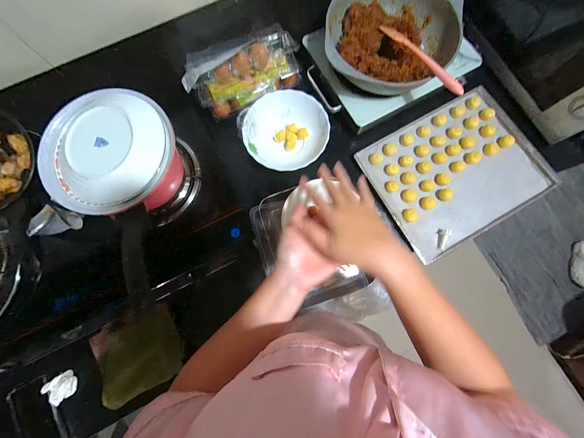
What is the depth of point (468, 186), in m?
0.582
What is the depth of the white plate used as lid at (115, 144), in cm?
36.9
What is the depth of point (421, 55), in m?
0.508
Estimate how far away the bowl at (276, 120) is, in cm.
58.2
